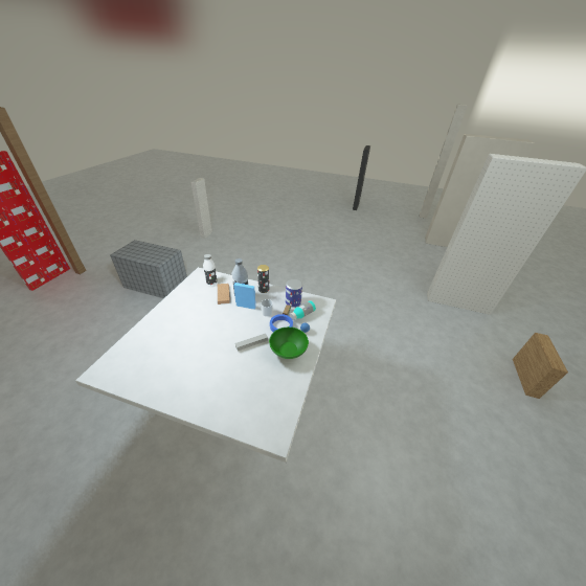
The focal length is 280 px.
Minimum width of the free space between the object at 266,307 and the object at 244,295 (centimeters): 3.3
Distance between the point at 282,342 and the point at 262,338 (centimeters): 8.0
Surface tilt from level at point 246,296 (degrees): 90
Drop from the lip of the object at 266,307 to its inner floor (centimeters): 5.5
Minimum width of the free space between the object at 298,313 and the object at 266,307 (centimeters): 8.2
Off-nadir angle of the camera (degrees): 51
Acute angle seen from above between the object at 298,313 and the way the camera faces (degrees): 47
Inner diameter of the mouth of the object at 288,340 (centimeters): 14.1
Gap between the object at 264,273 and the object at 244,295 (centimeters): 10.2
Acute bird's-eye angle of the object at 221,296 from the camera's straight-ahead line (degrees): 14
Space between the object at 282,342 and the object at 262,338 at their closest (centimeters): 2.5
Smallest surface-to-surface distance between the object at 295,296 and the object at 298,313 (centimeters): 2.7
